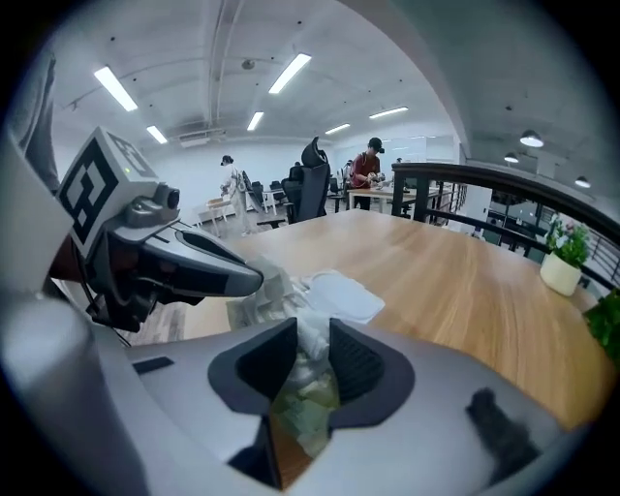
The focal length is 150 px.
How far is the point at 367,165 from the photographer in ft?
6.363

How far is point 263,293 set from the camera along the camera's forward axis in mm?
141

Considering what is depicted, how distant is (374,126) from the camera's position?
395.3 cm

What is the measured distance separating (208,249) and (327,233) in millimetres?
388

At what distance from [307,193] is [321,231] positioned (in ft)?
1.987

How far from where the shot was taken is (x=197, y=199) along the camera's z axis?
3.880 meters

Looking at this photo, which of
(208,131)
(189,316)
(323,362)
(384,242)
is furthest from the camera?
(208,131)

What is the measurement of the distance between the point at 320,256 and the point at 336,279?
0.554ft

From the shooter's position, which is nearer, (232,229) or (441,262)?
(441,262)

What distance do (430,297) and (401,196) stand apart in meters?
0.774

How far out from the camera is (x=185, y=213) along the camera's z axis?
3813 mm

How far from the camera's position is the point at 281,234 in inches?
20.54

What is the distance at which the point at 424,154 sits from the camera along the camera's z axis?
11.232 feet

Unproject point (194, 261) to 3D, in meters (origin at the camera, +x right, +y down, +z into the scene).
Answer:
(-0.086, 0.009, 0.089)

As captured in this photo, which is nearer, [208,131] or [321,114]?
[208,131]

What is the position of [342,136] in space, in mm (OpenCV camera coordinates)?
(1113, -4336, 4806)

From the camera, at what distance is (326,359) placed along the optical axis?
0.103 m
